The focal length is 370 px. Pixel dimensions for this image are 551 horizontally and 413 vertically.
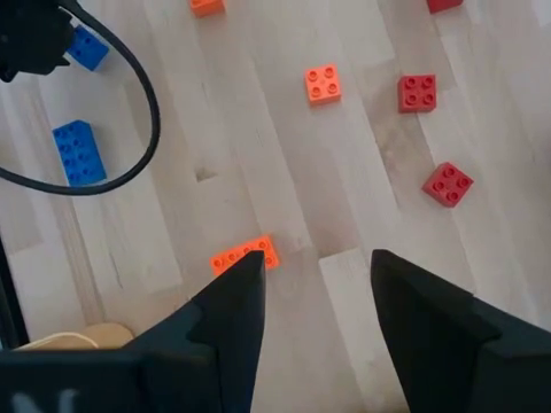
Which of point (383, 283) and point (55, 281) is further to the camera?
point (55, 281)

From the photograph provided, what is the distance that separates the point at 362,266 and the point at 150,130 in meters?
0.264

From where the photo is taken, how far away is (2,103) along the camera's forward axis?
41.7cm

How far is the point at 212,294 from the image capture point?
0.075 m

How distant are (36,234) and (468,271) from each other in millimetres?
460

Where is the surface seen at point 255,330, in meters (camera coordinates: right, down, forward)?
(-0.005, 0.029, 0.087)

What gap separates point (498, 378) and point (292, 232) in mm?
330

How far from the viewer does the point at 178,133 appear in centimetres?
39.6

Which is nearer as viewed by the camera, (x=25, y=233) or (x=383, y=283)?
(x=383, y=283)

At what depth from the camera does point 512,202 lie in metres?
0.360

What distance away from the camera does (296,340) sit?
15.00 inches

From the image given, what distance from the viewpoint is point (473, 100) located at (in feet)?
1.197

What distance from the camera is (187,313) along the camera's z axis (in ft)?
0.220

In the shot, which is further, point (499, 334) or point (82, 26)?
point (82, 26)

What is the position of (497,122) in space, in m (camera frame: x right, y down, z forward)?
(0.220, -0.084, 0.362)

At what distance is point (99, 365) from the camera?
0.034m

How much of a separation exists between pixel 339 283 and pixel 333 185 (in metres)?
0.100
